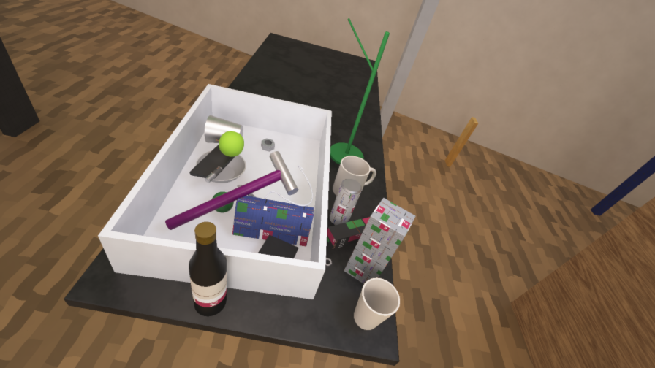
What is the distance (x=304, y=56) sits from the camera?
161.8 cm

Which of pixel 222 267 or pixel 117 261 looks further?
pixel 117 261

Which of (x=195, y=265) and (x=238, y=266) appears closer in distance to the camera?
(x=195, y=265)

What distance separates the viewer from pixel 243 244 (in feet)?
2.343

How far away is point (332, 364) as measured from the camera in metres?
1.380

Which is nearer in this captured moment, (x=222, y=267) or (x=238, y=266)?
(x=222, y=267)

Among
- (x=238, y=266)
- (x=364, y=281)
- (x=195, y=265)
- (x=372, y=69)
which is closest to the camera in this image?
(x=195, y=265)

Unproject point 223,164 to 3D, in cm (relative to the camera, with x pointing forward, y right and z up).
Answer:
(80.5, -27.3, 5.1)

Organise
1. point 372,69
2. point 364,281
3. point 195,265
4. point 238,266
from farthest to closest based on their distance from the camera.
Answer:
point 372,69, point 364,281, point 238,266, point 195,265

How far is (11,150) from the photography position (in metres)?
1.832

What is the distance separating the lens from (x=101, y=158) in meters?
1.943

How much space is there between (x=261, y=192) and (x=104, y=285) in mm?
394

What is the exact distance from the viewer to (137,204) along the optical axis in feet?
2.025

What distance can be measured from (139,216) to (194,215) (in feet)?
0.346

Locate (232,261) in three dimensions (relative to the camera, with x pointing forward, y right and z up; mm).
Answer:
(568, -175, -144)

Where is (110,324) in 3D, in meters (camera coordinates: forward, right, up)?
(1.299, -0.921, -0.596)

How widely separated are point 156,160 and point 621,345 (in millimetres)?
1777

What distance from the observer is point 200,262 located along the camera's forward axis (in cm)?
48.1

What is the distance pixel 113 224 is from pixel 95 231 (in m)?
1.331

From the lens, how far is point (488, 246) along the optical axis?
7.060ft

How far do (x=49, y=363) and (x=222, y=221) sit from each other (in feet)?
3.534

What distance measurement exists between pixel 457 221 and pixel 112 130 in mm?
2562

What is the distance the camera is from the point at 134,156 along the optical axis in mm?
2019
